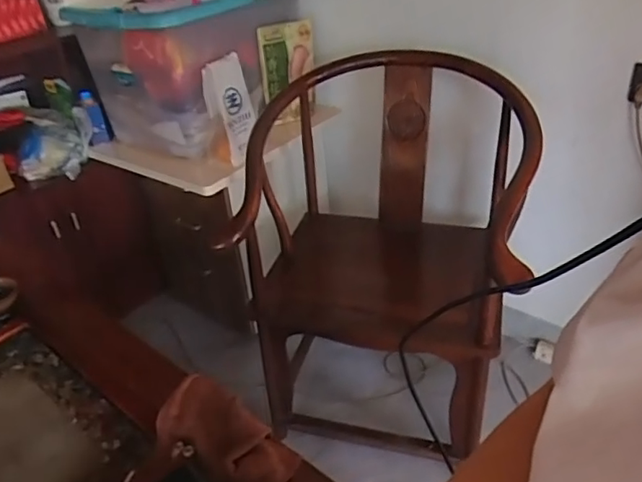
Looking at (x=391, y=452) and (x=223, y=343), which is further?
(x=223, y=343)

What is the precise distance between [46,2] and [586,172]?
1.682 metres

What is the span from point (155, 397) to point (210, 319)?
4.075 feet

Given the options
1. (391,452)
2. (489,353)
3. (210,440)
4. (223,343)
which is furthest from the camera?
(223,343)

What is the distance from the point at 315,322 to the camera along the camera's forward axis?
1.320 metres

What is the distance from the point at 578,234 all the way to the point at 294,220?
32.55 inches

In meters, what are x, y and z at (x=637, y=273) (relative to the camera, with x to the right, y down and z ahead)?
(0.144, 0.015, 0.256)

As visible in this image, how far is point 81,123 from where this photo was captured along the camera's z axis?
67.36 inches

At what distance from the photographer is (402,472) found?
4.643ft

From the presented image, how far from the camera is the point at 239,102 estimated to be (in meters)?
1.502

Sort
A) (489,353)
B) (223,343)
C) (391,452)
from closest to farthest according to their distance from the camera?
(489,353) < (391,452) < (223,343)

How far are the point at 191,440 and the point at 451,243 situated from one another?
1013mm

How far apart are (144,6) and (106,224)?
0.677m

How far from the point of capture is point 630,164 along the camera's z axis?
148.1 centimetres

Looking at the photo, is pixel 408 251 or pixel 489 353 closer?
pixel 489 353

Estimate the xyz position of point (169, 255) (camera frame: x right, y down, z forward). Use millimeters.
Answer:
(-507, 49, 1879)

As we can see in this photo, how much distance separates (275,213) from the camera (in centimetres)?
148.4

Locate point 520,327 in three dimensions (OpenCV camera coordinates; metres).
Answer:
(0.619, 0.268, 1.749)

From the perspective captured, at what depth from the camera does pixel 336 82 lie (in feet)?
5.724

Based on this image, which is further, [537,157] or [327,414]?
[327,414]

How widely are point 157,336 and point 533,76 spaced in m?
1.513

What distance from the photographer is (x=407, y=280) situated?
4.890 ft

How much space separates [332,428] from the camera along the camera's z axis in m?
1.494
